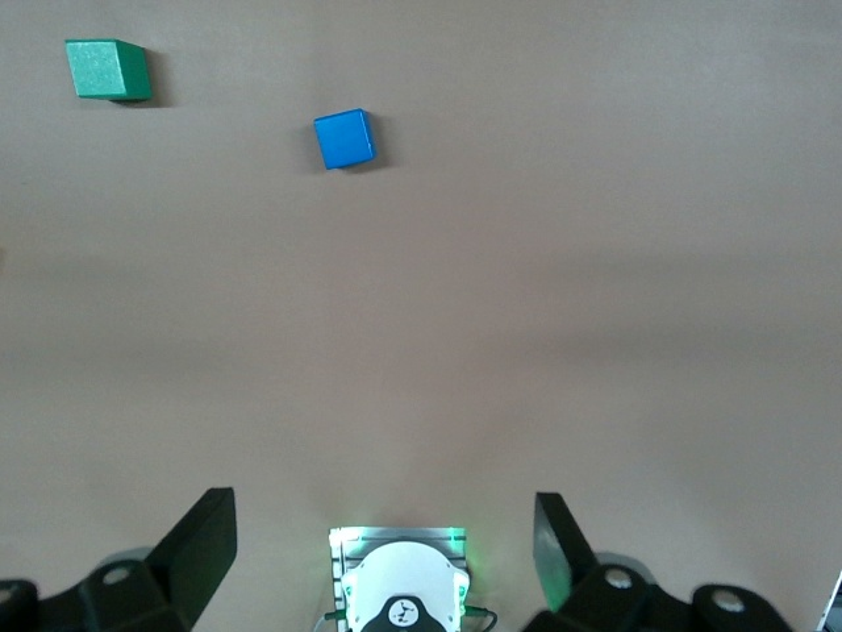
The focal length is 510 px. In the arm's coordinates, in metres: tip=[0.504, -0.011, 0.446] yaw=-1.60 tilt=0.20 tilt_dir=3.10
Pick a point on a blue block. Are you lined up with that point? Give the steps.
Blue block: pixel (346, 141)
Going straight down, the gripper lands at: (411, 247)
Gap right in the picture: about -0.062 m
Gap up in the picture: about 0.116 m
Picture right, in the arm's axes = (cos(yaw), sin(yaw)) = (cos(-1.60), sin(-1.60)) = (-0.029, -1.000)
Picture up, in the arm's axes = (-sin(yaw), cos(yaw)) = (1.000, -0.029)
Move = gap right * picture right + gap up * picture up = -0.062 * (-0.029, -1.000) + 0.116 * (1.000, -0.029) = (0.118, 0.059) m
New position = tip + move = (0.504, -0.011) + (0.118, 0.059) = (0.622, 0.048) m
Distance to move = sqrt(0.118^2 + 0.059^2) = 0.132 m
Lined up (within 0.02 m)? 0.132 >= 0.02, so no
